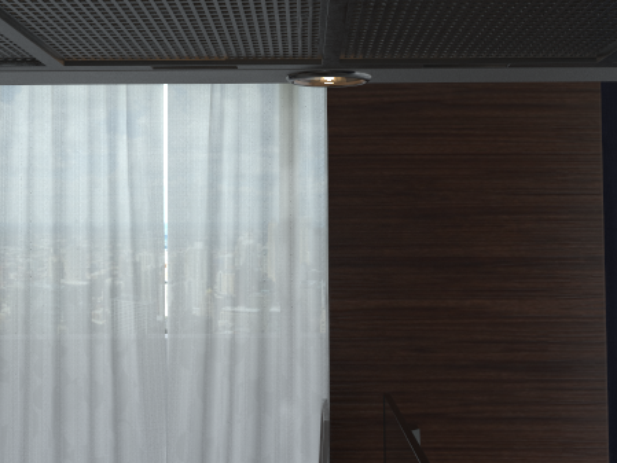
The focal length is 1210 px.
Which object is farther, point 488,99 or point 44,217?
point 44,217

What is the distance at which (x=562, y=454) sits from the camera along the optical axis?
11.4 ft

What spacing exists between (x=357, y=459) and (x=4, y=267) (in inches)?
88.1

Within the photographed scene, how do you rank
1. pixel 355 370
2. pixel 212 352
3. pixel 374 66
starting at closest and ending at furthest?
pixel 374 66, pixel 355 370, pixel 212 352

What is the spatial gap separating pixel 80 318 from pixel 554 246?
2.42 metres

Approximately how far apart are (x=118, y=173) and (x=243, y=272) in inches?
26.8

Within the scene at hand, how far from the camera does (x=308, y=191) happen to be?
522cm

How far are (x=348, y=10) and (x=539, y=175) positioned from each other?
3.01 m

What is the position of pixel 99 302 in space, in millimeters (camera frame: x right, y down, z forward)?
(-889, 302, 5186)

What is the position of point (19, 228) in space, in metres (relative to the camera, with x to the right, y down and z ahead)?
(-1.24, -0.01, 5.20)

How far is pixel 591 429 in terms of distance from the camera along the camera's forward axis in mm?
3488

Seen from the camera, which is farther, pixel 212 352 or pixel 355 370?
pixel 212 352

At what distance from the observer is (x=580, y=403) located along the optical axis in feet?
11.4

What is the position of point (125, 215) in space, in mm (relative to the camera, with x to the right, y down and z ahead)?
(-783, -72, 5203)

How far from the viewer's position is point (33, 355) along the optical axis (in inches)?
204

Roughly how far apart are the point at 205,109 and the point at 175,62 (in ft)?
14.9

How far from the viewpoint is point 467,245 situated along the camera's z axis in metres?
3.49

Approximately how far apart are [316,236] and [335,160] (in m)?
1.67

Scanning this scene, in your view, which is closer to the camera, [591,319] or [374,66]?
[374,66]

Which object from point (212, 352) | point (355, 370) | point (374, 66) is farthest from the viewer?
point (212, 352)

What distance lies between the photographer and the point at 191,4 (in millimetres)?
545

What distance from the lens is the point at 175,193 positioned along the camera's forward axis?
5.18 metres

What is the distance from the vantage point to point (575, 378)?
349 centimetres
